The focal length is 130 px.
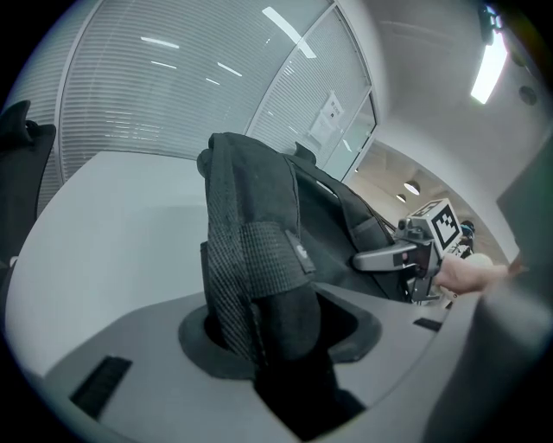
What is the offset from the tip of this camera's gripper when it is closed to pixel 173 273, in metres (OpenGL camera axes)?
(-0.211, -0.049, -0.093)

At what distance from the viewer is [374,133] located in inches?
68.48

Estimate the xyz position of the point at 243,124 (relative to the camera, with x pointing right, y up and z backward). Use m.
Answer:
(-0.216, 0.600, -0.687)

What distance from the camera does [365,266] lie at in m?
0.156

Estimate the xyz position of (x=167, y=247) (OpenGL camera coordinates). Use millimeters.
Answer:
(-243, -57, -233)

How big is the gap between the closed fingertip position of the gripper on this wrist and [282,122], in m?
1.065

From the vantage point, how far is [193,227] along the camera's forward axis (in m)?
0.314

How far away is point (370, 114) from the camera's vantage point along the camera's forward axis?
140.5cm

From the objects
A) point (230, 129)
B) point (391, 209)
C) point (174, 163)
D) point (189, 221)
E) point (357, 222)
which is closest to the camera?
point (357, 222)

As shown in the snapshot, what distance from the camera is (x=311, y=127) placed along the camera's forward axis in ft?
3.296

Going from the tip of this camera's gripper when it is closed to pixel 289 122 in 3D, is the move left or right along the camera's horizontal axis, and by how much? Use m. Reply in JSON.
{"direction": "right", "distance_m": 0.083}

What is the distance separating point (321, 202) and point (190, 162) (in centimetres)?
73.9

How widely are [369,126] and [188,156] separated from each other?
252.5 centimetres

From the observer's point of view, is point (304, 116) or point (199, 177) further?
point (304, 116)

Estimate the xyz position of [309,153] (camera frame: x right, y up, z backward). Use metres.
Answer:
(0.281, 0.598, -1.067)

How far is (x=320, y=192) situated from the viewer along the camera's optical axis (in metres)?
0.192

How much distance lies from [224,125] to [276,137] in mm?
416

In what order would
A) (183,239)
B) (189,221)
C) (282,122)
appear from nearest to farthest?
1. (183,239)
2. (189,221)
3. (282,122)

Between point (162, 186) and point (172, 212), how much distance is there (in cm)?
14.8

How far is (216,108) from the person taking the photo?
53.6cm

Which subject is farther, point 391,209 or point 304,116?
point 391,209

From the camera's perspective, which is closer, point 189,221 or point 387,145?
point 189,221

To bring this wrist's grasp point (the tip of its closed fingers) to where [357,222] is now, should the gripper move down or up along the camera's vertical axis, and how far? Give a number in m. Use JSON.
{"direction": "up", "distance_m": 0.050}

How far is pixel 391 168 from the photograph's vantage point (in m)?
3.259

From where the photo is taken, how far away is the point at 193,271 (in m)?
0.231

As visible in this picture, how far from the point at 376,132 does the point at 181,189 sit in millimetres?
2908

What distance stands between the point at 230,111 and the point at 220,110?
5.6 centimetres
